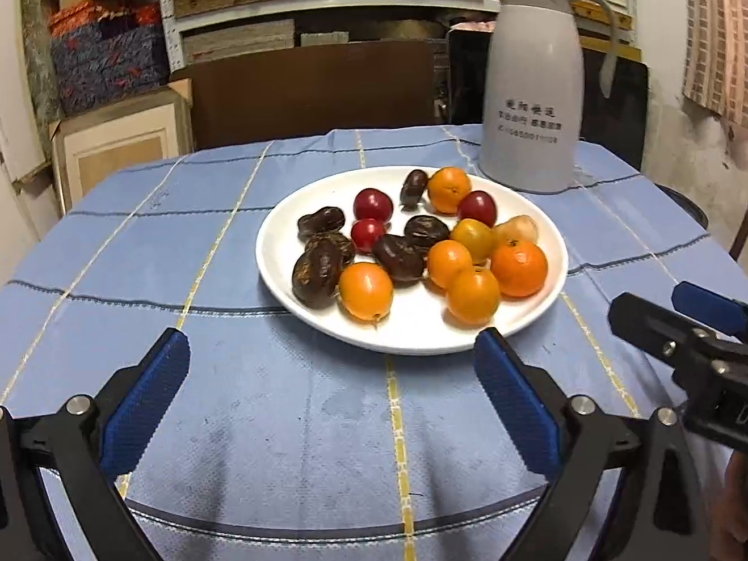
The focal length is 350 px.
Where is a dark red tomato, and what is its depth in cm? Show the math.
Position in the image: (371, 203)
Edge pixels: (354, 201), (393, 208)
Size in the image = √((393 − 354)² + (208 − 201)²) = 40 px
Real size ≈ 3.6 cm
Distance from the camera = focal length × real size ÷ size in the image = 350 × 3.6 ÷ 40 = 31.5 cm
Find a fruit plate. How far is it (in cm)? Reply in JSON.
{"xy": [415, 328], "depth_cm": 22.4}
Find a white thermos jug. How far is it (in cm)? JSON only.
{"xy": [535, 67], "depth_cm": 31.8}
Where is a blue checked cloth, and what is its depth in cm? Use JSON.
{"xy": [264, 482], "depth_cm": 14.9}
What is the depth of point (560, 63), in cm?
30.4
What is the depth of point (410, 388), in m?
0.19
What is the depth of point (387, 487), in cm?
14.2
